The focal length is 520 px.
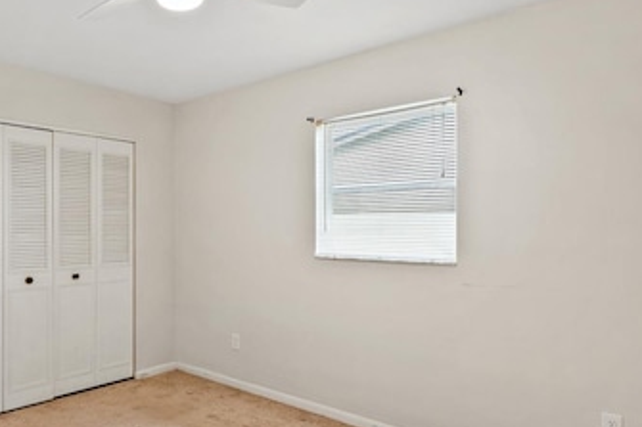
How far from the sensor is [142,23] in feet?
9.04

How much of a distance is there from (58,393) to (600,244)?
11.4ft

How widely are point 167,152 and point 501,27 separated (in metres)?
2.70

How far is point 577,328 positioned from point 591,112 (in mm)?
1028

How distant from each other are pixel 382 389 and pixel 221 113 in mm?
2403

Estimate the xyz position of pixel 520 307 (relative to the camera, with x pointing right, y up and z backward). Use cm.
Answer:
(98, -49, -294)

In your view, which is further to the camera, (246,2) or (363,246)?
(363,246)

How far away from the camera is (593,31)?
2.79m

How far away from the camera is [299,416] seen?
352 cm

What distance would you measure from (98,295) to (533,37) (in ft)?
10.8

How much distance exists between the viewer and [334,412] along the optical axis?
3523 mm

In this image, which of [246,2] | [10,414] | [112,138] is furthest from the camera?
[112,138]

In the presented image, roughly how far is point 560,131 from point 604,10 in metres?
0.56

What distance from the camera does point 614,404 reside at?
2704mm

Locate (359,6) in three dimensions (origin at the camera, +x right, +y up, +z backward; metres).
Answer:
(0.16, 1.04, -2.77)

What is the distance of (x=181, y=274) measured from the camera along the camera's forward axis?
4.43 m

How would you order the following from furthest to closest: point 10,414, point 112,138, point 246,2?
point 112,138 → point 10,414 → point 246,2

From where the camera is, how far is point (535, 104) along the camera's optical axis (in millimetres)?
2922

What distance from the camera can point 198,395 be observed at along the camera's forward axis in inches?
149

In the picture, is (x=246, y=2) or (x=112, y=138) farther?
(x=112, y=138)

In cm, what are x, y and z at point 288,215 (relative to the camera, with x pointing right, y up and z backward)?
(-27, -2, -379)

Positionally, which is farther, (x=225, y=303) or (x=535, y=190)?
(x=225, y=303)

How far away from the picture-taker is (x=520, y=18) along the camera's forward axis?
9.72ft
